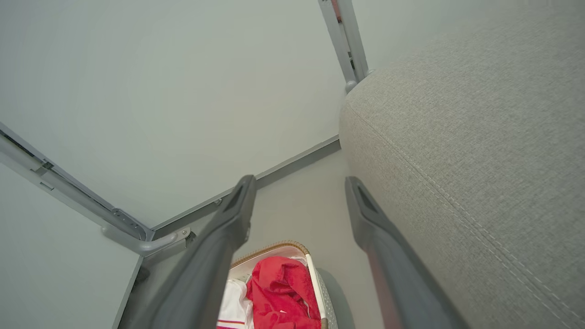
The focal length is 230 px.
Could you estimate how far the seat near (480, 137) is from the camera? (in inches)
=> 8.4 in, roughly.
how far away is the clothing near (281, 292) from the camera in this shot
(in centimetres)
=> Depth: 42.5 cm.
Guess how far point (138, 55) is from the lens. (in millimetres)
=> Its depth is about 575 mm.
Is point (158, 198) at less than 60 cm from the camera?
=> nope
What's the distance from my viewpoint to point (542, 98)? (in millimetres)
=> Somewhere near 198 mm.
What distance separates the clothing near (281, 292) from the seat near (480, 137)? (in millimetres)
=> Straight line: 399 mm.
